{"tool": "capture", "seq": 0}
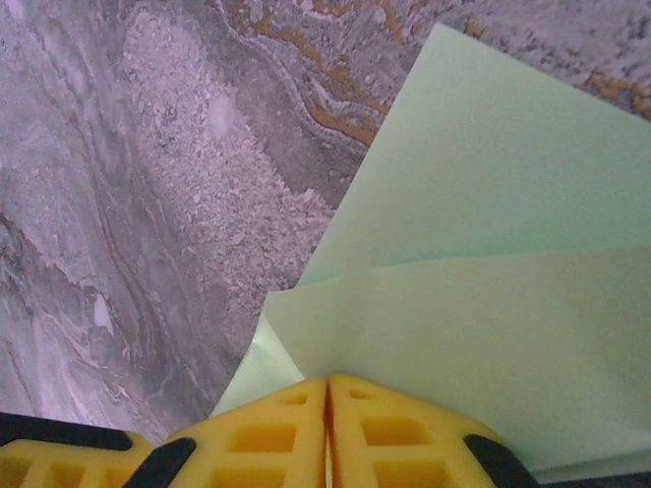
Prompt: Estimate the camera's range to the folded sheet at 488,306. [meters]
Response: Around 0.065 m.

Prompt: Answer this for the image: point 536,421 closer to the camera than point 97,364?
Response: Yes

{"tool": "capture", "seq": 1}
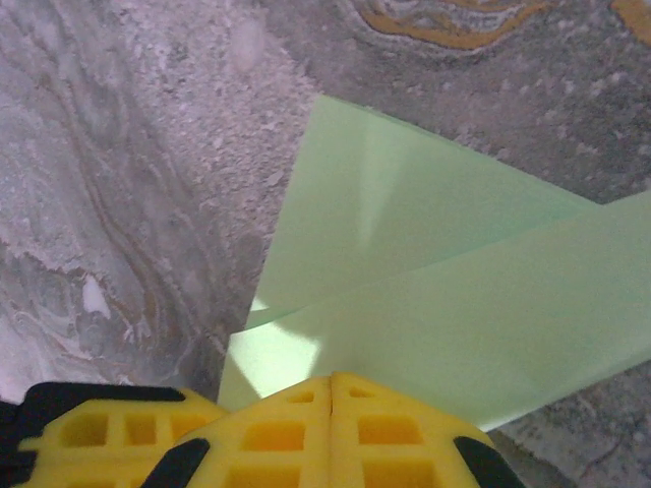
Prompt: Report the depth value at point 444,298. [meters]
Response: About 0.079 m from the camera.

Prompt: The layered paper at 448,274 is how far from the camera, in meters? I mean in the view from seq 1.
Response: 0.078 m from the camera.

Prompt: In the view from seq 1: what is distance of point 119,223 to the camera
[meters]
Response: It's roughly 0.148 m from the lens.

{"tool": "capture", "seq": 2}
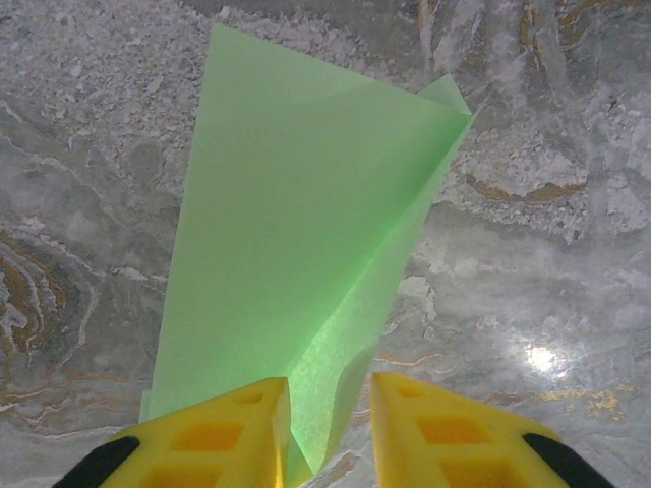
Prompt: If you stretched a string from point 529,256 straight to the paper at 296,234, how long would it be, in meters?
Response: approx 0.078 m

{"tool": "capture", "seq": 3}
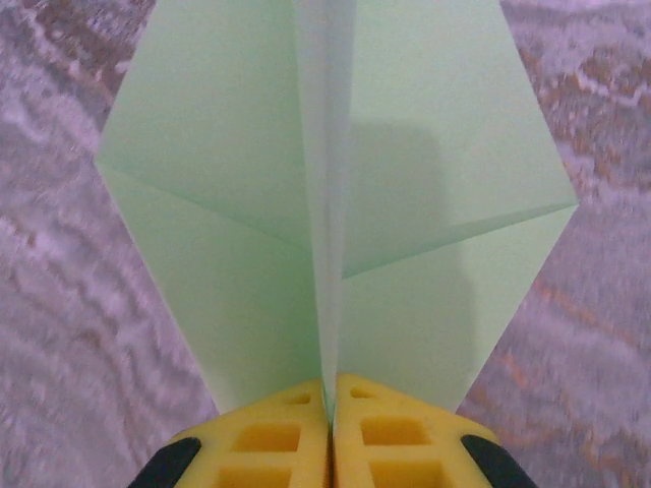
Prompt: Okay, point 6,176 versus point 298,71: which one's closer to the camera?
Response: It's point 298,71.

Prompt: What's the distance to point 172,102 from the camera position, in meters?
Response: I'd estimate 0.105 m.

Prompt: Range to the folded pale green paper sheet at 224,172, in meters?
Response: About 0.105 m.

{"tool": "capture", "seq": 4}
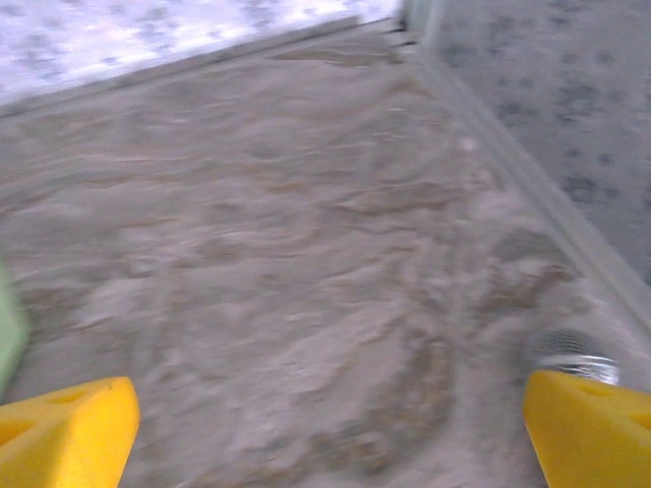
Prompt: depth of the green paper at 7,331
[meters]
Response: The depth is 0.289 m.

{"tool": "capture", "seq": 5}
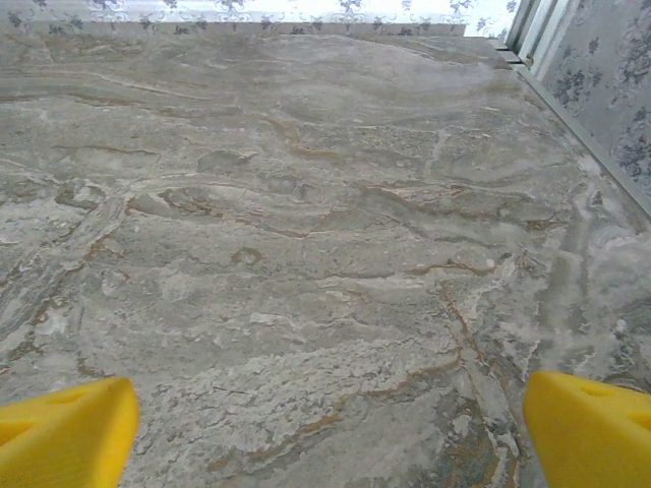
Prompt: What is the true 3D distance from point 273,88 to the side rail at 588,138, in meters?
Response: Close to 0.237 m.

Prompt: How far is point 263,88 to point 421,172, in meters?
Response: It's about 0.143 m.

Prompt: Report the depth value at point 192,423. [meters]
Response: 0.146 m, roughly.

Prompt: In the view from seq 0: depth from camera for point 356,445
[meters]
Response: I'd estimate 0.061 m.

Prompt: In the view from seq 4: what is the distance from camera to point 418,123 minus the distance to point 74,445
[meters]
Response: Roughly 0.325 m.

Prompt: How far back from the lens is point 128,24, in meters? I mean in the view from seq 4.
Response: Estimated at 0.398 m.

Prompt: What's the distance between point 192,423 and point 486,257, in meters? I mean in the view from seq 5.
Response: About 0.158 m, straight-line.

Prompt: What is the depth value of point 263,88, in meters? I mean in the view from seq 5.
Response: About 0.304 m.

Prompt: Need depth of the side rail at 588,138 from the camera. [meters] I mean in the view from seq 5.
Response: 0.286 m or so.

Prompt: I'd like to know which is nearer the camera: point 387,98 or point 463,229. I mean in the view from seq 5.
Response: Point 463,229 sits closer.

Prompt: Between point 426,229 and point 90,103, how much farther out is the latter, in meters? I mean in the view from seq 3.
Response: by 0.066 m

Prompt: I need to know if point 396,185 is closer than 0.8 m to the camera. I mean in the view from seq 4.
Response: Yes

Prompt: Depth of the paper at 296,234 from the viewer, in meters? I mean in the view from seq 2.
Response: The camera is 0.124 m from the paper at 296,234.

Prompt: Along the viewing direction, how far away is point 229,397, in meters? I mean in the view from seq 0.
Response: Its depth is about 0.119 m.

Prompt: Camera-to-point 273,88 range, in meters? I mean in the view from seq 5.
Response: Around 0.306 m.

